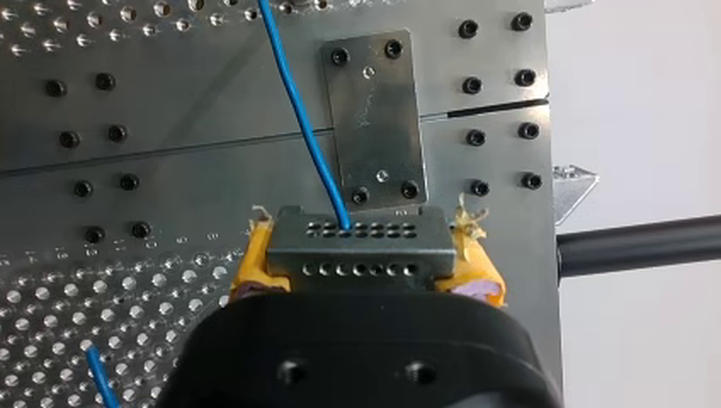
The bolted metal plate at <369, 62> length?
It's 9.9 cm long.
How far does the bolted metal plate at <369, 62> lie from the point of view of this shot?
Close to 29.2 cm.
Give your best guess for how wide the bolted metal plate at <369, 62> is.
That'd be about 5.0 cm.
